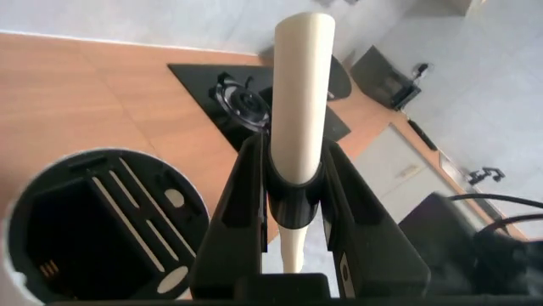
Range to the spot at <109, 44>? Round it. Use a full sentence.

Relative to the camera, the spot at <109, 44> sits at a depth of 0.65m.

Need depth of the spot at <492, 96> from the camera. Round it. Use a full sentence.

Relative to the camera, the spot at <492, 96> sits at a depth of 1.53m.

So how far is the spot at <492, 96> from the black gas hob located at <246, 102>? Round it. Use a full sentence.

In the real scene, the spot at <492, 96> and the black gas hob located at <246, 102> are separated by 1.54m, point to point.

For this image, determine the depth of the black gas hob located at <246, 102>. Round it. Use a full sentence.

The distance between the camera and the black gas hob located at <246, 102> comes out to 0.77m.

